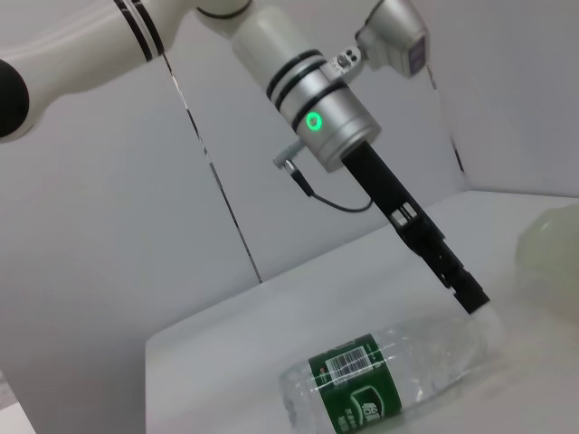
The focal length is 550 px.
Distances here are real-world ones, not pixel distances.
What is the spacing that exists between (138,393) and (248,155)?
424 millimetres

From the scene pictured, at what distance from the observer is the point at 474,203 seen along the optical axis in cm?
88.5

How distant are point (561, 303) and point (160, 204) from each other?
1.955ft

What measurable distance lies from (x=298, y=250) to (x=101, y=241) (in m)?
0.317

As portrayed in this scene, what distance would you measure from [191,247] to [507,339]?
0.552m

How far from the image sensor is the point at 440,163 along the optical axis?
3.159ft

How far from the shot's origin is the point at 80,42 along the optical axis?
1.289 feet

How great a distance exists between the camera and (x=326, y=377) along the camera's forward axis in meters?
0.407

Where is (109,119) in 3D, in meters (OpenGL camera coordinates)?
(-0.280, 0.149, -0.833)

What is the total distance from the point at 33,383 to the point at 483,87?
81.6 centimetres

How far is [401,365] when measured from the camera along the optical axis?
0.413 metres

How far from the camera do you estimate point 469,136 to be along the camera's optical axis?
906mm

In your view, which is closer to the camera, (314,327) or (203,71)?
(314,327)

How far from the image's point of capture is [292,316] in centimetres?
71.1

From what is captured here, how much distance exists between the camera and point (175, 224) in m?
0.880

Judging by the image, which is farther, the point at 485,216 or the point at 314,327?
the point at 485,216

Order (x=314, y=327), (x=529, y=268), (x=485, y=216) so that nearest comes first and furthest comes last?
(x=529, y=268) < (x=314, y=327) < (x=485, y=216)

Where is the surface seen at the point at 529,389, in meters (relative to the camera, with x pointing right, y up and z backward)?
(0.167, -0.122, -0.394)

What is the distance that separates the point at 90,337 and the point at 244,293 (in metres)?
0.247

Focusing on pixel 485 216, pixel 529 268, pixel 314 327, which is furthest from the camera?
pixel 485 216

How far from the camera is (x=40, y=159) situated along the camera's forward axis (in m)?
0.814

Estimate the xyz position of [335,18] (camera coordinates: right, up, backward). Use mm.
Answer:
(63, 319, -880)
